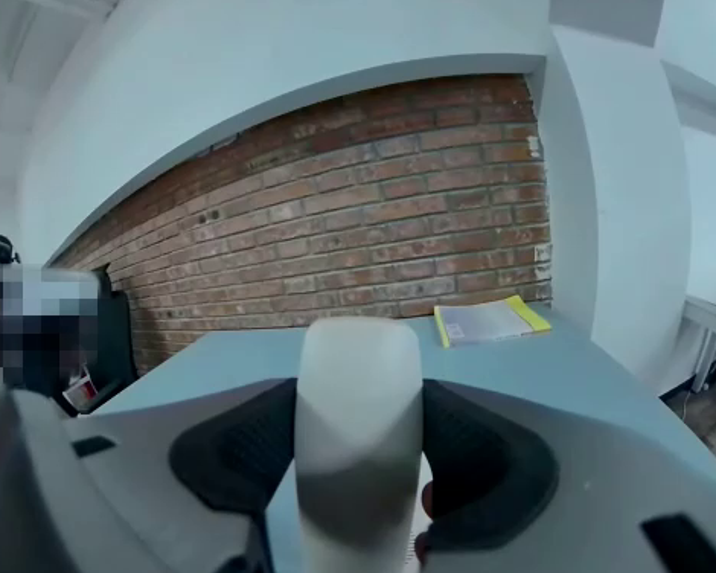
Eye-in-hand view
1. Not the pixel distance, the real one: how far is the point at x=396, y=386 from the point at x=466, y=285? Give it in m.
approximately 0.620 m
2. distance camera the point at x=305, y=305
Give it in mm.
approximately 752 mm
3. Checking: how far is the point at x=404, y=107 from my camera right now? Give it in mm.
approximately 520 mm
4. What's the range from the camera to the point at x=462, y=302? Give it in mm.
approximately 644 mm
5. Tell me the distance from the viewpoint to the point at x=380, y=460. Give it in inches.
approximately 3.1 in
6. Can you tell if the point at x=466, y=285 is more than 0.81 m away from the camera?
nope
